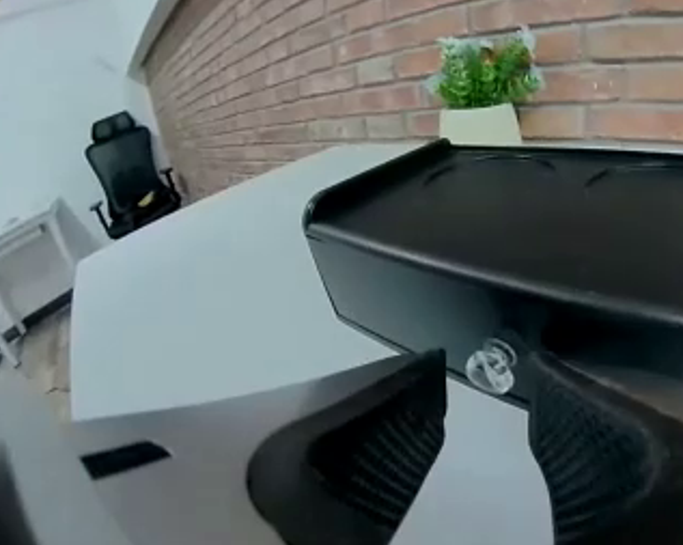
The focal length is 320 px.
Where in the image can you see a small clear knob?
(488, 369)

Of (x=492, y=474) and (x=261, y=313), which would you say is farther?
(x=261, y=313)

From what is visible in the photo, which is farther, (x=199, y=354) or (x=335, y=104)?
(x=335, y=104)

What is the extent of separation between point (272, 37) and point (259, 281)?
2.748ft

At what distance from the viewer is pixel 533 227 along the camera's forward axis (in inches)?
4.55

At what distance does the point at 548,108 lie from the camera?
382mm

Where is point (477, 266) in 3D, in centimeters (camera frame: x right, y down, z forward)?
(4.7, -0.1, 11.1)

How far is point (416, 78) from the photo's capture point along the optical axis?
1.789 feet

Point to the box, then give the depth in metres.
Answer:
(602, 231), 0.097 metres

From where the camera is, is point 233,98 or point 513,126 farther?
point 233,98

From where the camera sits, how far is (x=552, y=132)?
1.304ft

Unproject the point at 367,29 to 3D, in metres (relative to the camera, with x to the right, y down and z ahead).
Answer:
(0.016, -0.495, 0.572)

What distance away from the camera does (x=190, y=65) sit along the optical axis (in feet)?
4.83

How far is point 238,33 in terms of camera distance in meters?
0.99

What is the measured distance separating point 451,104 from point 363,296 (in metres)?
0.40

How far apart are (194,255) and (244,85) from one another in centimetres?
90.7

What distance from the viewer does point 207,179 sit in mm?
1976

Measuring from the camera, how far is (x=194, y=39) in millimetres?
1311

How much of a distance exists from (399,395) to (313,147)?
0.94 meters
